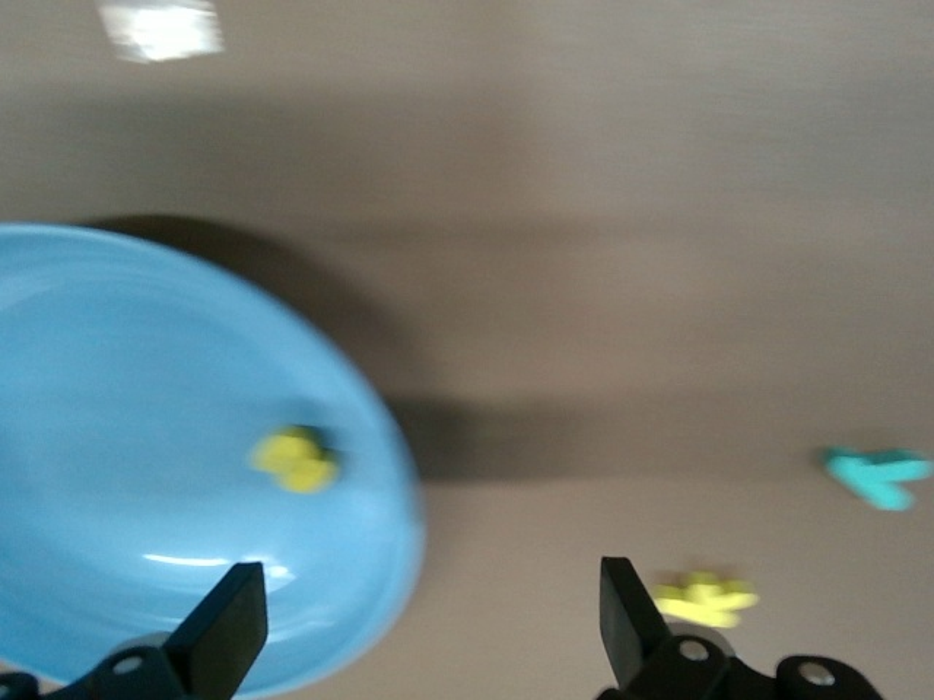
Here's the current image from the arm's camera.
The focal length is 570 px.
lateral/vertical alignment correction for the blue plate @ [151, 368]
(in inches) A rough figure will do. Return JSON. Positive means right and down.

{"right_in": -4, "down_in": -2}

